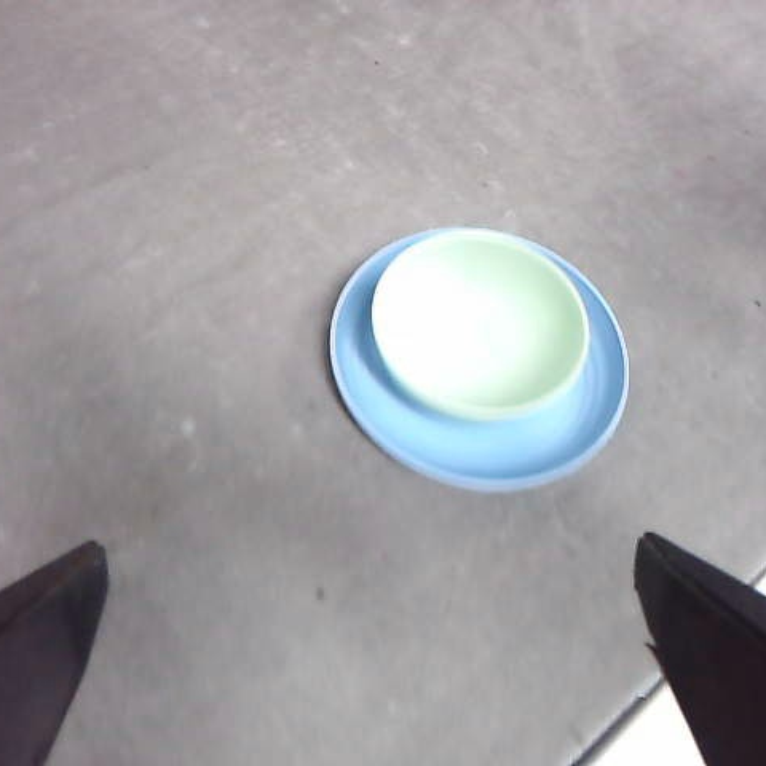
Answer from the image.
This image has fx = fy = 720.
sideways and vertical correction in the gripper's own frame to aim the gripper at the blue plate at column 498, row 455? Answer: Right by 7.8 cm and down by 13.4 cm.
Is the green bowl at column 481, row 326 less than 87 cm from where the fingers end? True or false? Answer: True.
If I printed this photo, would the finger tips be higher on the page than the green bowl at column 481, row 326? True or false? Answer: False.
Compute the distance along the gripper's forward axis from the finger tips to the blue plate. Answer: 31.2 cm.
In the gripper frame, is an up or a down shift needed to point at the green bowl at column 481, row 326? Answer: Down.
